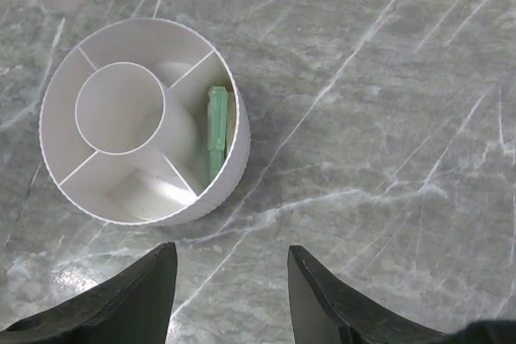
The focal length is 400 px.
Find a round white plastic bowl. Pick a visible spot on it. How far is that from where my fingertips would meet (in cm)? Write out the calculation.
Where the fingertips would meet: pixel (229, 253), depth ≈ 14.9 cm
Round white plastic bowl: pixel (158, 139), depth ≈ 26.0 cm
Ahead = object depth - fingertip depth = 26.0 - 14.9 = 11.1 cm
Right of the fingertips ≈ -5.0 cm
Down from the fingertips ≈ -6.0 cm
Distance = sqrt(ahead^2 + right^2 + down^2) = sqrt(11.1^2 + (-5.0)^2 + (-6.0)^2) = 13.6 cm
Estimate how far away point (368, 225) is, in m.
0.342
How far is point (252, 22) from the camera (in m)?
0.372
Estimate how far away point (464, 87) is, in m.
0.339
